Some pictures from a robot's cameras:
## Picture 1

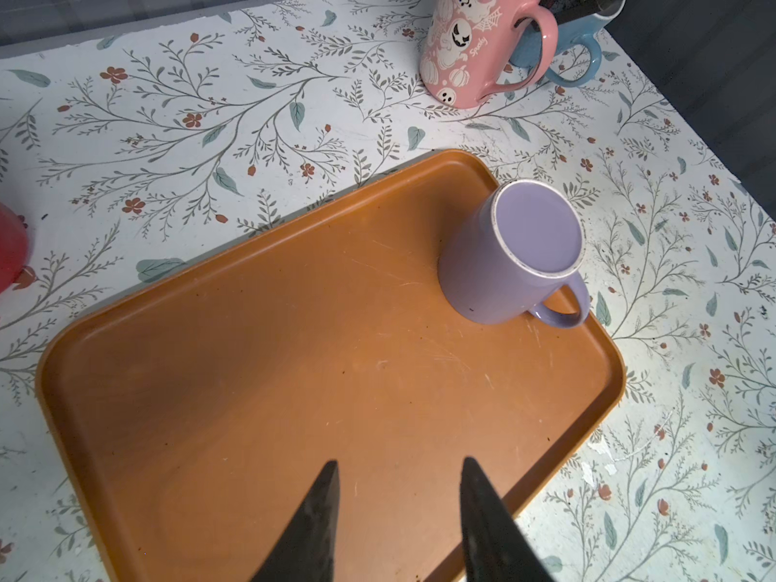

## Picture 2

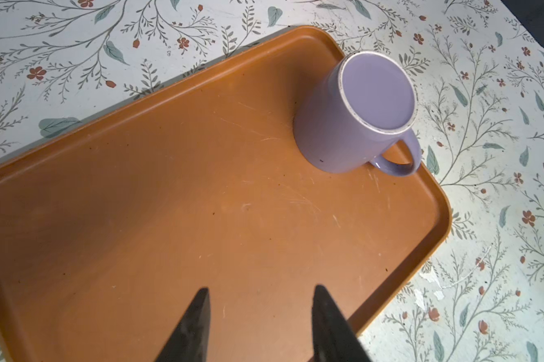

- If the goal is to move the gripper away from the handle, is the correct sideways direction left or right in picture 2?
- left
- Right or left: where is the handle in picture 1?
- right
